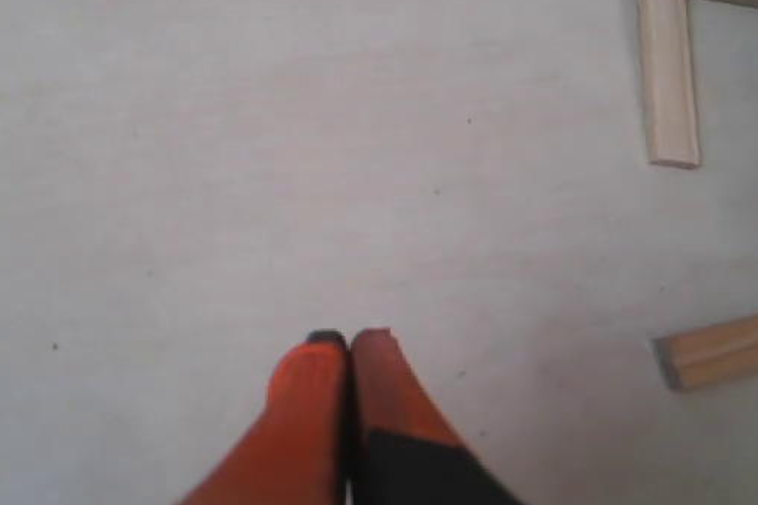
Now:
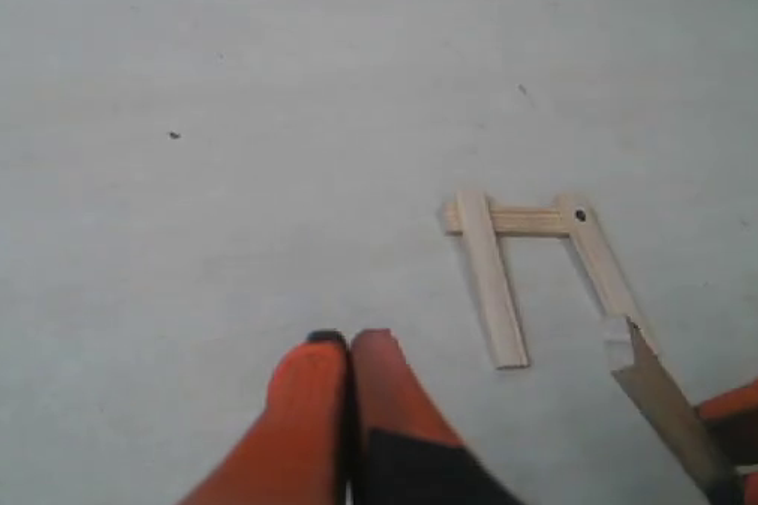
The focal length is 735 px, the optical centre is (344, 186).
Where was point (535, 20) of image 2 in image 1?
out of view
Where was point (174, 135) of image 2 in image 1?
out of view
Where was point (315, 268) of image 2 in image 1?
[428, 1]
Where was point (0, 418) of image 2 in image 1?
out of view
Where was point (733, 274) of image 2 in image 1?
out of view
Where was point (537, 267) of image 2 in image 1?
[729, 41]
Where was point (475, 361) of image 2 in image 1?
[633, 152]
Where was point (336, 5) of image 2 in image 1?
out of view
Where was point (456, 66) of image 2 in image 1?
out of view
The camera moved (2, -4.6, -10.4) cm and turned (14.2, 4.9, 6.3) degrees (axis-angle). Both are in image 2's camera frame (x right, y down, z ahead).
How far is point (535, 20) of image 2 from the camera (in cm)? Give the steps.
In image 1: out of view, so can't triangulate
Depth by eye: about 61.9 cm
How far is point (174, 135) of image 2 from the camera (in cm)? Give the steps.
In image 1: out of view, so can't triangulate
Depth by eye: about 43.0 cm
